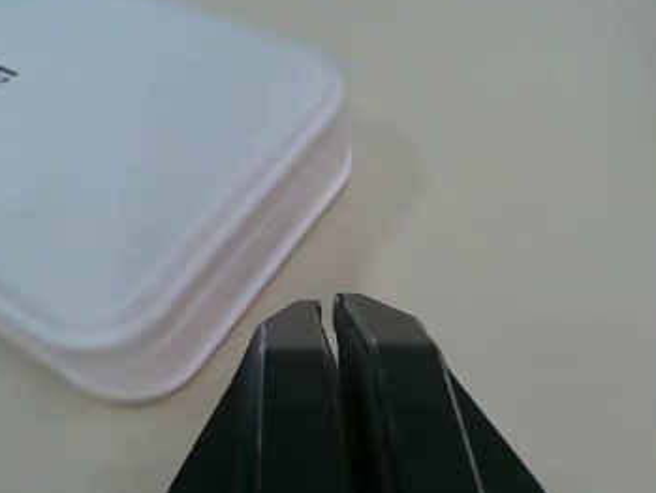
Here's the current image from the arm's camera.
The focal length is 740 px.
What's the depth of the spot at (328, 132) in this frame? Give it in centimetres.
Around 13.7cm
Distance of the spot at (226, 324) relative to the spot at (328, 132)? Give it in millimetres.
Around 40mm
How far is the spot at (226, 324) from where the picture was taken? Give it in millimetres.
Around 134mm
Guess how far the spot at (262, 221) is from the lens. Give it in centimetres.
Around 12.9cm
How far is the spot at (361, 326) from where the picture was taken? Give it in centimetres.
Around 7.8cm
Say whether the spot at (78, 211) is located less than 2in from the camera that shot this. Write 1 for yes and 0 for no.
0
